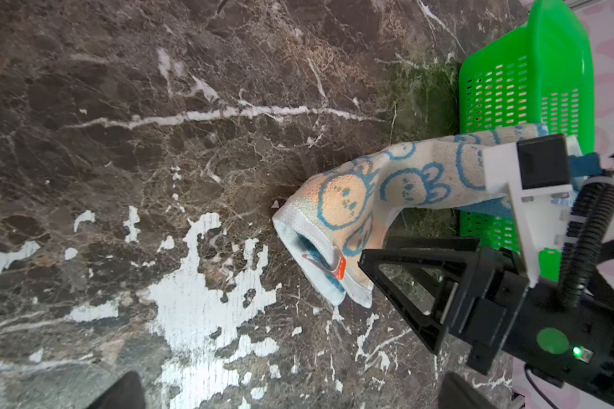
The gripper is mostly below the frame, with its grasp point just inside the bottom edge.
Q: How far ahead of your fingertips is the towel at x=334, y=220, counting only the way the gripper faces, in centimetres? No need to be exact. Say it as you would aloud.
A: Fifteen centimetres
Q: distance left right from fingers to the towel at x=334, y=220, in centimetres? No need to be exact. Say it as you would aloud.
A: Four centimetres right
